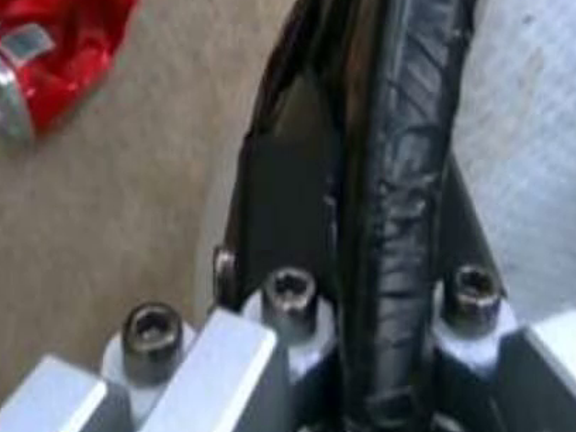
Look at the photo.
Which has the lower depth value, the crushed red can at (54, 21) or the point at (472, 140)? the point at (472, 140)
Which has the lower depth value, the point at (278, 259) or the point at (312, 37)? the point at (278, 259)
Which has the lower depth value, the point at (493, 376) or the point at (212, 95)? the point at (493, 376)
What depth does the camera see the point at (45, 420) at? 7.4 cm
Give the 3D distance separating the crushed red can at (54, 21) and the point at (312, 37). 30.6 cm
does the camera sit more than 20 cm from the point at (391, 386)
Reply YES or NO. NO
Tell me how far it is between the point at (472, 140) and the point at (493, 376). 5.1 cm
